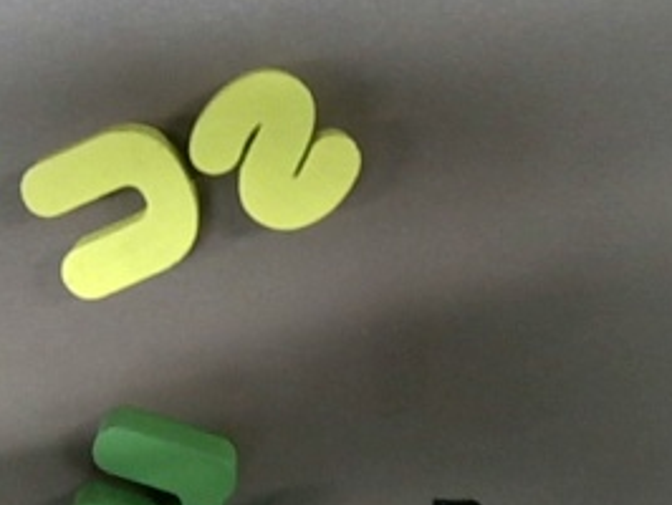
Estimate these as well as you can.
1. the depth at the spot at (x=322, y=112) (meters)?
0.154 m
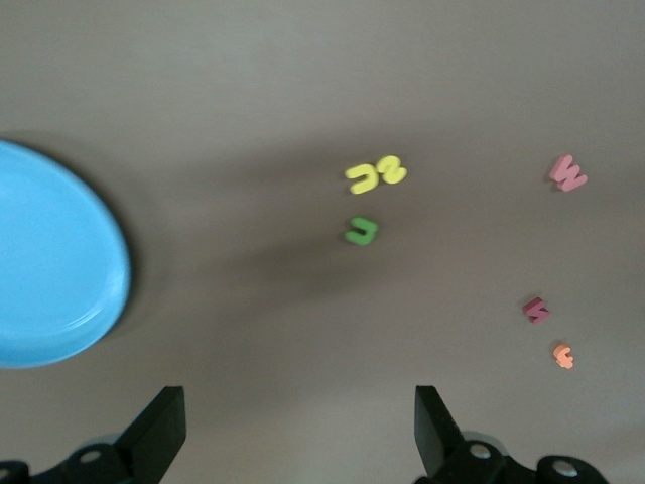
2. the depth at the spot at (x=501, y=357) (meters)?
0.440 m
